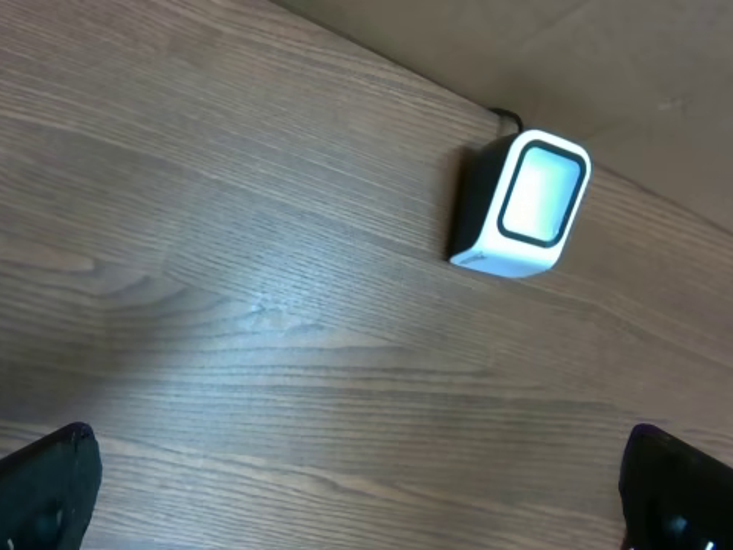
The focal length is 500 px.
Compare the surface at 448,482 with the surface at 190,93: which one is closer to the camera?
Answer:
The surface at 190,93.
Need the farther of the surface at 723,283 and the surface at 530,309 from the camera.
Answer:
The surface at 723,283.
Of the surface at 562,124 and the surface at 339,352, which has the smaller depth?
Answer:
The surface at 339,352.
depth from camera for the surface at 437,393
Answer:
Roughly 47.4 cm.
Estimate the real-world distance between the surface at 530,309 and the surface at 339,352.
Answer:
Roughly 21.6 cm.
